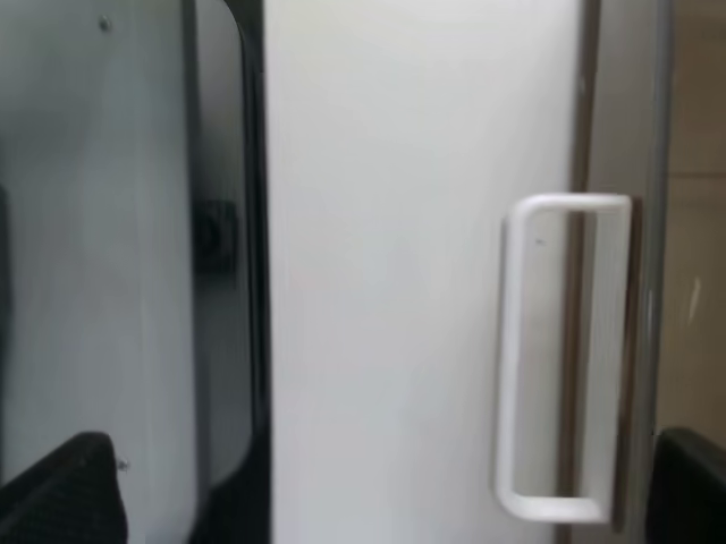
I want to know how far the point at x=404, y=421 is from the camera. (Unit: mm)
The image puts the point at x=404, y=421 at a depth of 283 mm.
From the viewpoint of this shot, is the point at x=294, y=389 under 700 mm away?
yes
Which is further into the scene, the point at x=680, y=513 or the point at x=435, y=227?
In terms of distance to the camera, between the point at x=680, y=513 and the point at x=435, y=227 the larger belongs to the point at x=435, y=227.
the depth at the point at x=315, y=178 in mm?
The distance between the lens and the point at x=315, y=178 is 275 mm.
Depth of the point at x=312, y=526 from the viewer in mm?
Seen from the camera, the point at x=312, y=526 lies at a depth of 292 mm.
